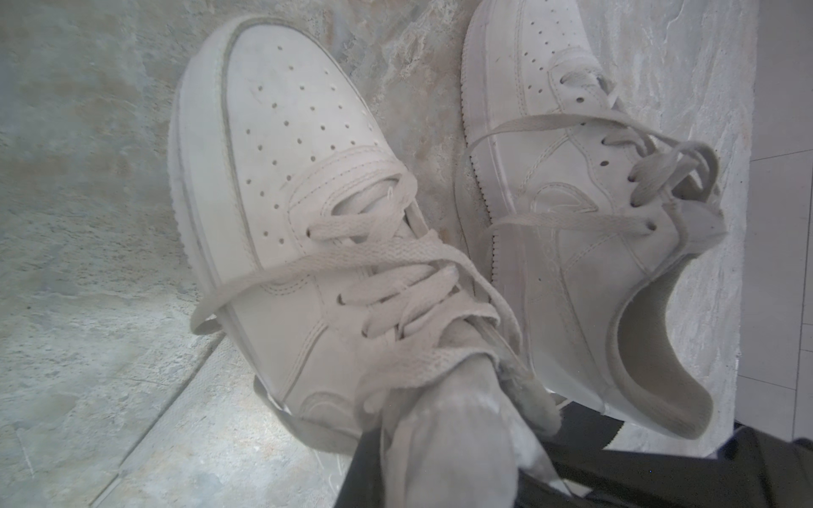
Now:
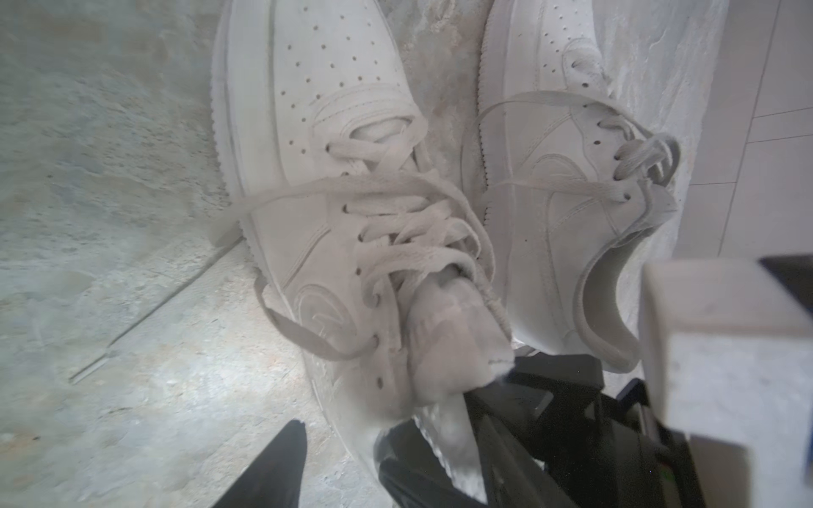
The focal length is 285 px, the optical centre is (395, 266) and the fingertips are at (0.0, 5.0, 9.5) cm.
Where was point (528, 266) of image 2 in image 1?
[546, 310]
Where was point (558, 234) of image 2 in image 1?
[575, 275]
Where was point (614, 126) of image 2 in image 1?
[622, 142]
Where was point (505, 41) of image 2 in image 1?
[483, 69]
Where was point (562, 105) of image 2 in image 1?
[555, 127]
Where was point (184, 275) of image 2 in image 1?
[167, 377]
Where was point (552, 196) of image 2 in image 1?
[560, 232]
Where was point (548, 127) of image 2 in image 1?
[544, 152]
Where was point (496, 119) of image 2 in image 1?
[486, 150]
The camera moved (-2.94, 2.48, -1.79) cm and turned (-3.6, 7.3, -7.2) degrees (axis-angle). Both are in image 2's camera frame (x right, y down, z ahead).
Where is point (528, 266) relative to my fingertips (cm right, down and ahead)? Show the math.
In image 1: (546, 310)
Lens distortion: small
With the camera's turn undone = (546, 310) rotated by (3.6, -7.3, 7.2) degrees = (496, 305)
Parallax in y = 305 − 266 = 39 px
Pixels from centre = 305 − 266 = 39 px
Depth = (focal length × move down − pixels from centre × move ahead) ÷ parallax = (285 × 2.48 − 39 × (-1.79)) ÷ 39 = (706.8 − (-69.81)) ÷ 39 = 776.61 ÷ 39 = 19.9 cm
Right of the camera = (x − centre x) × depth ÷ focal length = (528 − 395) × 19.9 ÷ 285 = 9.3 cm
Down from the camera = (y − centre y) × depth ÷ focal length = (266 − 266) × 19.9 ÷ 285 = 0.0 cm
Offset = (right, down, depth) − fingertips = (9.3, 0.0, 19.9) − (0.0, 5.0, 9.5) = (9.3, -5.0, 10.4) cm
Would the fingertips close on that exact spot? no
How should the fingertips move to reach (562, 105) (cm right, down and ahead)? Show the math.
In image 1: (555, 127)
Lens distortion: small
With the camera's turn undone = (555, 127) rotated by (3.6, -7.3, 7.2) degrees = (530, 133)
Parallax in x = 530 − 562 = -32 px
Pixels from centre = 530 − 395 = 135 px
Depth = (focal length × move right − pixels from centre × move ahead) ÷ parallax = (285 × (-2.94) − 135 × (-1.79)) ÷ (-32) = (-837.9 − (-241.65)) ÷ (-32) = -596.25 ÷ (-32) = 18.6 cm
Right of the camera ≈ 11.0 cm
Down from the camera ≈ -9.9 cm
Offset = (right, down, depth) − fingertips = (11.0, -9.9, 18.6) − (0.0, 5.0, 9.5) = (11.0, -14.9, 9.1) cm
Would the fingertips close on that exact spot? no
